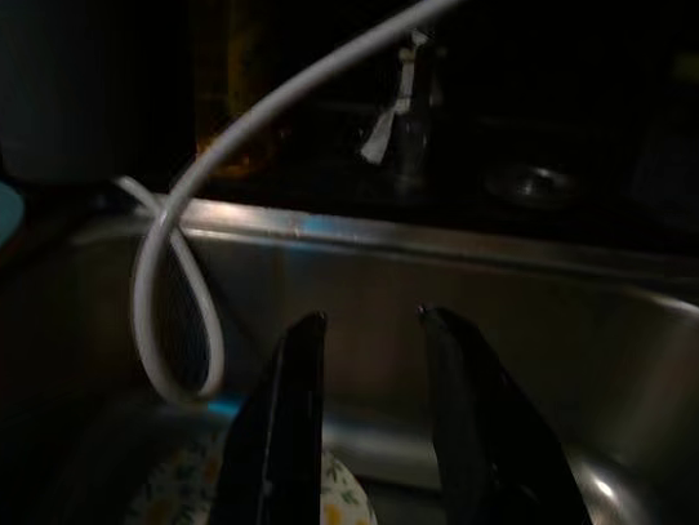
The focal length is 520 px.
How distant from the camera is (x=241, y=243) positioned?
1.312ft

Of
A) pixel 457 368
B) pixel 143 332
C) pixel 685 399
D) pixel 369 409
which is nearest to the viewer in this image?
pixel 457 368

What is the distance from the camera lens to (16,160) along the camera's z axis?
0.385 m

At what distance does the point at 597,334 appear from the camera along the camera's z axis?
0.382 m

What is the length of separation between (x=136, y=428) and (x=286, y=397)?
1.332 ft

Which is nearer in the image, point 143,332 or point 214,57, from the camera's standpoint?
point 143,332

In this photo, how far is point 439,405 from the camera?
9.5 centimetres

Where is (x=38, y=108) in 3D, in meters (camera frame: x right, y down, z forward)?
(-0.224, -0.110, 0.361)

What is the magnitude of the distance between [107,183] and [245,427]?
393mm

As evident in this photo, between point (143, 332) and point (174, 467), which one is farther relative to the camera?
point (174, 467)

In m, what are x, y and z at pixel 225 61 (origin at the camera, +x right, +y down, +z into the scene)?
(-0.090, -0.146, 0.369)

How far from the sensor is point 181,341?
429 mm

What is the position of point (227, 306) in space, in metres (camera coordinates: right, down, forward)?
(-0.099, 0.035, 0.423)

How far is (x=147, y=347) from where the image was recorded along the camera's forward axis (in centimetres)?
26.4

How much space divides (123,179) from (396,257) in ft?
0.734

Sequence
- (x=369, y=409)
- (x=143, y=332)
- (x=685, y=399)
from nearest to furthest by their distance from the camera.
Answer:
(x=143, y=332)
(x=685, y=399)
(x=369, y=409)

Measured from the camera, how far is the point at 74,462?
0.391m

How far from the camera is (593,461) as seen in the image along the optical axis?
42.1 centimetres

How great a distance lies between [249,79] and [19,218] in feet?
0.630

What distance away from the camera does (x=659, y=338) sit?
368 millimetres

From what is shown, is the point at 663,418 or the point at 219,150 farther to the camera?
the point at 663,418

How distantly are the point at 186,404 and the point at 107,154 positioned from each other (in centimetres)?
21.3

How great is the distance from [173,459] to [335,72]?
31.5 cm
